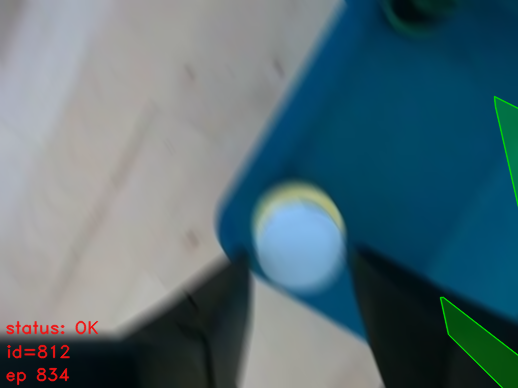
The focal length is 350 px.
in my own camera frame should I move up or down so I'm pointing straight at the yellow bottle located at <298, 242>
up
